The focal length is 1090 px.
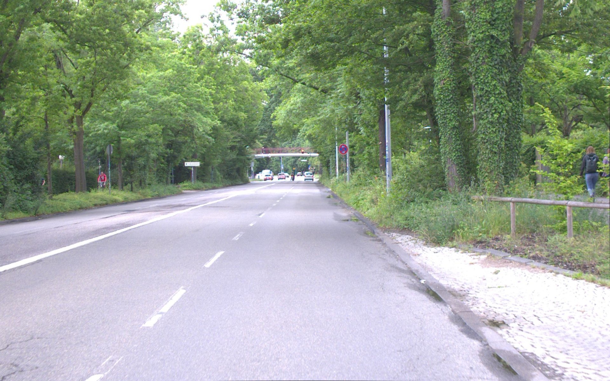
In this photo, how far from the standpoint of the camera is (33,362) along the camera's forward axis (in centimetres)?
840

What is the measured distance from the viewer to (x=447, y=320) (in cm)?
1050

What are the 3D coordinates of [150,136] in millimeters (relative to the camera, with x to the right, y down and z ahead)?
(-10519, -3428, 74833)

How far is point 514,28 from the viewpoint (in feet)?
70.9

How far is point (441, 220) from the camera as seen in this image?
20426 mm

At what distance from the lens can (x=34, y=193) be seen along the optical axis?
43103 mm

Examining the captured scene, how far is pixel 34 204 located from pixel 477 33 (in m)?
23.4

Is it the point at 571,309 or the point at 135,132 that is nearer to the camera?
the point at 571,309

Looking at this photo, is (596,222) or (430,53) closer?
(596,222)

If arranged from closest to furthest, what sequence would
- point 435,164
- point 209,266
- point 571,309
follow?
point 571,309, point 209,266, point 435,164

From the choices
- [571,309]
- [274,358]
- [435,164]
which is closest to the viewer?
[274,358]

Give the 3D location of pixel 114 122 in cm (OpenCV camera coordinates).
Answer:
(-1152, -394, 6666)

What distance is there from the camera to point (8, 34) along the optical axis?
41555 millimetres

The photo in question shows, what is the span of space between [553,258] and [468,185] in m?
7.45

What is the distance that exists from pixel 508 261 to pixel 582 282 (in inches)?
113

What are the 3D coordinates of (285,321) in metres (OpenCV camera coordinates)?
(-0.17, 1.29, 10.44)

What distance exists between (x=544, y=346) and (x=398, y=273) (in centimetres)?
613

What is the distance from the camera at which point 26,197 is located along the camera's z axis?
4193 cm

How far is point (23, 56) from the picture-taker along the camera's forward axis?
4360 cm

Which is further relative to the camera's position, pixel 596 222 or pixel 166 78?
pixel 166 78

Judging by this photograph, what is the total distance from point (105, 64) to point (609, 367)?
4290cm

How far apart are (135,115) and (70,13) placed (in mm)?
22659

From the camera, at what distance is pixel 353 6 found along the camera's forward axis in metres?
24.3
